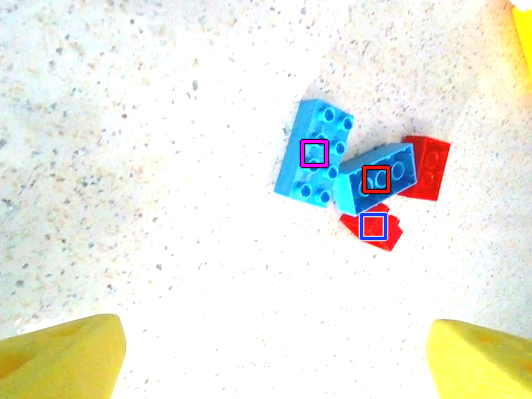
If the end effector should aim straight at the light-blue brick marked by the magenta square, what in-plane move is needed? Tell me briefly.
About 2.4cm to the right and 0.7cm up.

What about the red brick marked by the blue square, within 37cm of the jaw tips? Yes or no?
yes

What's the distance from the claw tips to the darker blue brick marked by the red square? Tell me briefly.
I'd put it at 17.1cm.

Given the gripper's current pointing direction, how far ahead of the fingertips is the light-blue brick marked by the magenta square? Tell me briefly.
Around 13.9cm to go.

